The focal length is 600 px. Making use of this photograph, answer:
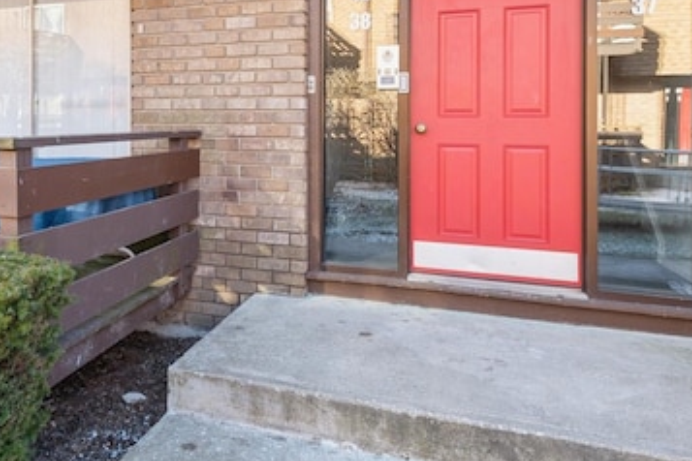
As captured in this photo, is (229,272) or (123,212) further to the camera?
(229,272)

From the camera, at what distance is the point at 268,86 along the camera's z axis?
137 inches

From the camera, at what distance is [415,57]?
138 inches

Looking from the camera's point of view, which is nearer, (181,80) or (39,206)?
(39,206)

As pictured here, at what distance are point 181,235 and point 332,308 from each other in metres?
1.02

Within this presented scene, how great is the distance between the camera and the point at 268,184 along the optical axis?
11.7ft

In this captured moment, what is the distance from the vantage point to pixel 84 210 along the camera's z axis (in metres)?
3.13

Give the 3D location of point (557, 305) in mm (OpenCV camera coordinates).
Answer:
(1044, 364, 3347)

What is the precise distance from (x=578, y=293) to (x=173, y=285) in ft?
7.28

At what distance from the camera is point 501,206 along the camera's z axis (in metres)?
3.53

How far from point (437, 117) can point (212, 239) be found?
5.03 feet

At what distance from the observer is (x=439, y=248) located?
3605 millimetres

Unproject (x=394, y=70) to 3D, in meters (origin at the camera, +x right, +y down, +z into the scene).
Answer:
(0.27, -0.94, 3.54)

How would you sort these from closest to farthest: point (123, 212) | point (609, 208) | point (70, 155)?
point (123, 212), point (609, 208), point (70, 155)

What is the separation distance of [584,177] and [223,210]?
2.01m

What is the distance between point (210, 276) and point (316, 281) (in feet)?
2.23

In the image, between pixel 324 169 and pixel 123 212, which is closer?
pixel 123 212

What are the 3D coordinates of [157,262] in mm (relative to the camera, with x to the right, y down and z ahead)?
(-1044, 179, 3212)

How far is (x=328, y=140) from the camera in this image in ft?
11.9

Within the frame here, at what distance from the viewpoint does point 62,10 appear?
155 inches

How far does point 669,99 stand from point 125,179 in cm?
279

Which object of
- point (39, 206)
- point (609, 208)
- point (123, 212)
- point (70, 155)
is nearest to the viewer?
point (39, 206)

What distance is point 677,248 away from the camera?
11.3ft
